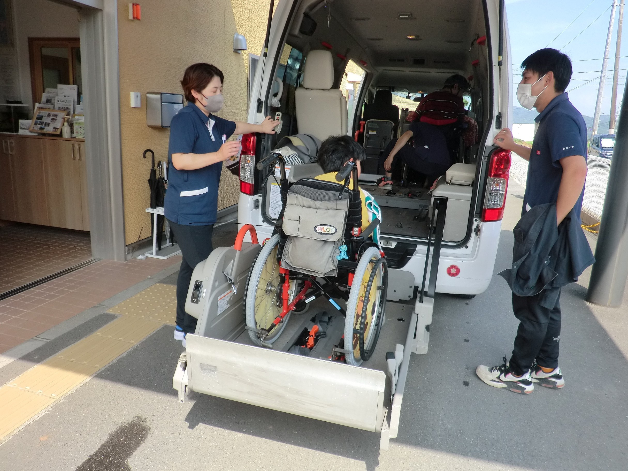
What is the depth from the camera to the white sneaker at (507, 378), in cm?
253.1
